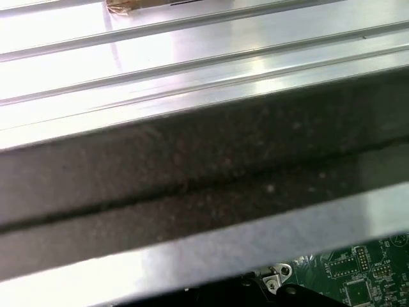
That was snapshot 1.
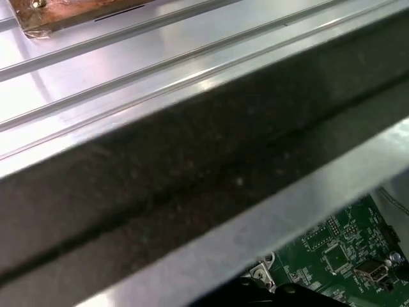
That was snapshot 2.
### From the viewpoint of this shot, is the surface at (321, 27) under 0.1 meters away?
No.

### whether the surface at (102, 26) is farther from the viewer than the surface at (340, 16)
No.

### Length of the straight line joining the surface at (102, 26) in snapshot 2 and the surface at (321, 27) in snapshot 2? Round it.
Approximately 0.20 meters.

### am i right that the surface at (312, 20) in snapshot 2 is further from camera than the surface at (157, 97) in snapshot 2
Yes.

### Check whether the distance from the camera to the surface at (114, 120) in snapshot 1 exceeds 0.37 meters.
No.

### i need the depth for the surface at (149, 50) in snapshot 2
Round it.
I'd say 0.21 meters.

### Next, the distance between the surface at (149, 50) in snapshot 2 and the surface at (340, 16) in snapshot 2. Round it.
The distance is about 0.19 meters.

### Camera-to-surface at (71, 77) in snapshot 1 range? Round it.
Close to 0.21 meters.

